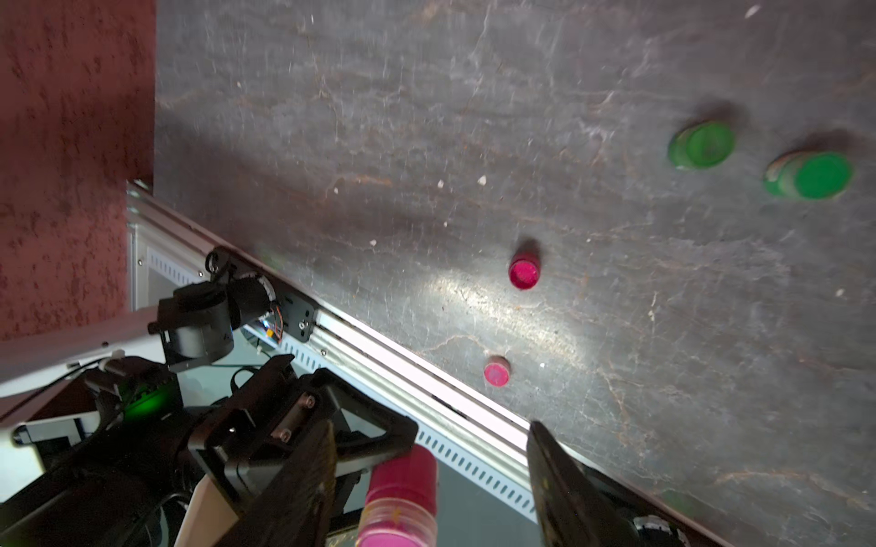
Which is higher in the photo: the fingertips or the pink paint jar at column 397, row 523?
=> the fingertips
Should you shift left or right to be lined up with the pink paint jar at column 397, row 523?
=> left
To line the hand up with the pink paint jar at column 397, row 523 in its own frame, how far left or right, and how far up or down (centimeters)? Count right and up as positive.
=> [-1.5, -5.4]
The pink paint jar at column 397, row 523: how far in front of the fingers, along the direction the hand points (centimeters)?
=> 0.5
